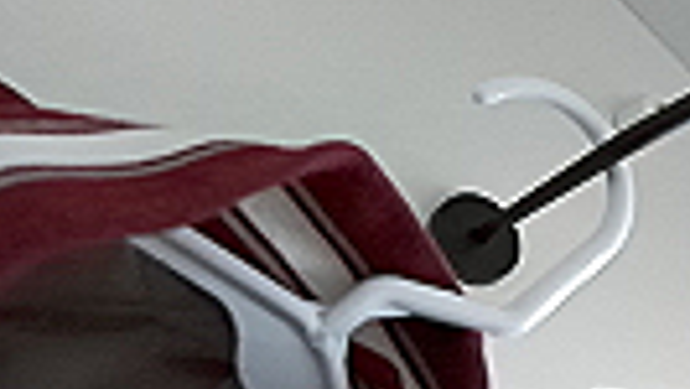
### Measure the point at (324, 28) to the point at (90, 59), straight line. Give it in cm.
Around 10.9 cm, point to point.

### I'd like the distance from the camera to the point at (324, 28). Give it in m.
Maybe 0.241 m.

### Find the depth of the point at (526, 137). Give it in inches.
Approximately 9.8 in.

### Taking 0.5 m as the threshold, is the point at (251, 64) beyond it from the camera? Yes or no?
no

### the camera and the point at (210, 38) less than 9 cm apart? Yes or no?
no

